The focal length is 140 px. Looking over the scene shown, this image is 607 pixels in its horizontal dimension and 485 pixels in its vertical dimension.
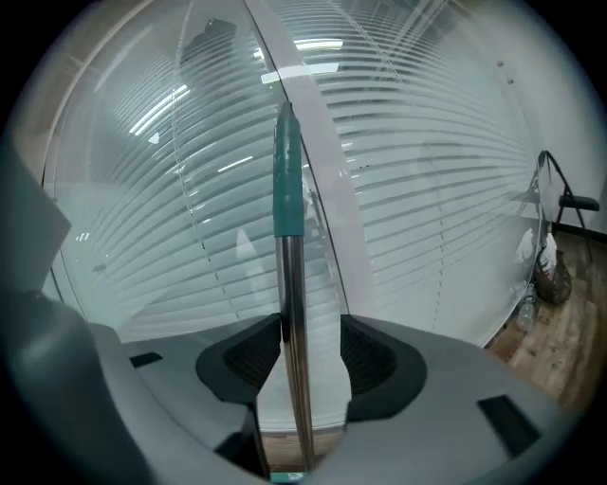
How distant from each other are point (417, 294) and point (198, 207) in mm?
317

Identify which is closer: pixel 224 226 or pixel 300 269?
pixel 300 269

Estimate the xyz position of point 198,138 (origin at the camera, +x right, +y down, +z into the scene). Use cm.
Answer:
(-12.8, -12.3, 12.3)

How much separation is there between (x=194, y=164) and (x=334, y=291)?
0.229m

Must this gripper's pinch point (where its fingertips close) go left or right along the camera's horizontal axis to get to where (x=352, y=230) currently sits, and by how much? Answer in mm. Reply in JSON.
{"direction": "right", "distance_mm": 56}

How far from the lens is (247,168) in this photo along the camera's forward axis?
0.449 feet

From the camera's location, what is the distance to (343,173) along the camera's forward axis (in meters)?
0.135

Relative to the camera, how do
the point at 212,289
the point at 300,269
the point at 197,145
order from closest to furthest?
the point at 300,269 → the point at 197,145 → the point at 212,289

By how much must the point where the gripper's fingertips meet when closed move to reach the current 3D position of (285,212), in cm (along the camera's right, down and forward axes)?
(-0.8, -7.4, -0.9)

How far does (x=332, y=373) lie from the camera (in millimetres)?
207

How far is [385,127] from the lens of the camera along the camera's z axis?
12.9 cm

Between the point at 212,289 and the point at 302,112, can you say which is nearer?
the point at 302,112

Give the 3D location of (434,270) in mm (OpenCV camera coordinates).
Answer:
(193, 42, 172)

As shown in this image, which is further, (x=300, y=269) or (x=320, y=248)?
(x=320, y=248)

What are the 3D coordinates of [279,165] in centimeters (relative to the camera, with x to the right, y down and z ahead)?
(-2.1, -5.7, 9.8)

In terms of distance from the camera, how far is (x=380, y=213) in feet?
0.498

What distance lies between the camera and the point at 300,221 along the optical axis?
3.90 inches

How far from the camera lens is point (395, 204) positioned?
151mm

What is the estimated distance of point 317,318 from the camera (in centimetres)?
17.9

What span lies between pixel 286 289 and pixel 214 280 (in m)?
0.123

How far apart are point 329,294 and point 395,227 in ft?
0.375

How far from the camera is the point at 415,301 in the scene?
0.179 m

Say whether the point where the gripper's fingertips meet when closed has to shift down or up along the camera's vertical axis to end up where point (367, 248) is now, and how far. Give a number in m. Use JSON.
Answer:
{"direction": "up", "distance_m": 0.046}

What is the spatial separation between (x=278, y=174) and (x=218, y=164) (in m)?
0.093

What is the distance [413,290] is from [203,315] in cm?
31.0

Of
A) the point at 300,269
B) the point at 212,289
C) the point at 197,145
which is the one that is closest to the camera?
the point at 300,269

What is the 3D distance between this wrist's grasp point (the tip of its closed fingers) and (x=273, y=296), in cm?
8.3
